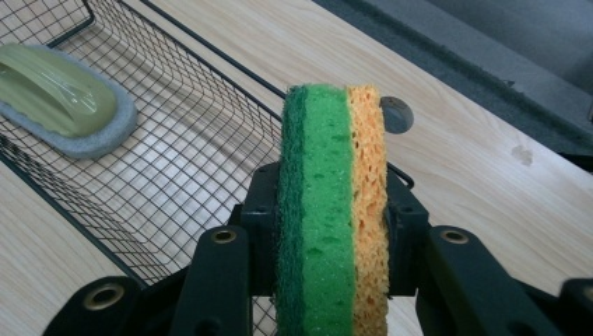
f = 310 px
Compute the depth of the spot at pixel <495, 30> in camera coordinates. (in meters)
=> 1.272 m
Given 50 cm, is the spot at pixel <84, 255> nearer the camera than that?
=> yes
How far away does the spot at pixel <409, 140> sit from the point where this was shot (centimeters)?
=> 33.2 cm
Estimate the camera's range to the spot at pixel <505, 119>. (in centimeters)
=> 114.3 cm
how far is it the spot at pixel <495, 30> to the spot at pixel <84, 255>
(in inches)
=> 62.3 in
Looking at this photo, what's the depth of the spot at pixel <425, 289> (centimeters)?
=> 7.2 cm
